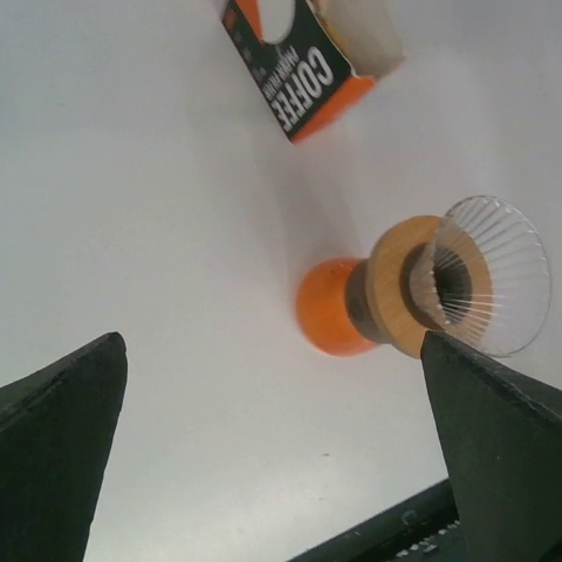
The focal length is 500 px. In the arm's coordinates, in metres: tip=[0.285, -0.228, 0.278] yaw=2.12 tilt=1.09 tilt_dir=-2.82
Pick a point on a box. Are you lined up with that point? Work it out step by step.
Box: pixel (316, 70)
Where the gripper would land if lowered straight down: (142, 357)
Offset right in the image: about 0.107 m
Offset up in the image: about 0.213 m
Image right, in the arm's axes = (cos(yaw), sin(yaw)) = (cos(2.12), sin(2.12)) = (-0.522, 0.853)
Image up, in the arm's axes = (-sin(yaw), cos(yaw)) = (-0.853, -0.522)
Move = offset right * image right + offset up * image up = 0.107 * (-0.522, 0.853) + 0.213 * (-0.853, -0.522) = (-0.238, -0.020) m
Goal = tip + move = (0.285, -0.228) + (-0.238, -0.020) = (0.047, -0.248) m
Length of the move = sqrt((-0.238)^2 + (-0.020)^2) = 0.239 m
Lined up (within 0.02 m)? 0.239 >= 0.02, so no
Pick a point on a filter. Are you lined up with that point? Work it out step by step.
Filter: pixel (479, 278)
Where the gripper would land if lowered straight down: (142, 357)
Offset right in the image: about 0.206 m
Offset up in the image: about 0.051 m
Image right, in the arm's axes = (cos(yaw), sin(yaw)) = (cos(2.12), sin(2.12)) = (-0.522, 0.853)
Image up, in the arm's axes = (-sin(yaw), cos(yaw)) = (-0.853, -0.522)
Move = offset right * image right + offset up * image up = 0.206 * (-0.522, 0.853) + 0.051 * (-0.853, -0.522) = (-0.151, 0.149) m
Goal = tip + move = (0.285, -0.228) + (-0.151, 0.149) = (0.134, -0.079) m
Length of the move = sqrt((-0.151)^2 + 0.149^2) = 0.212 m
Lined up (within 0.02 m)? 0.212 >= 0.02, so no
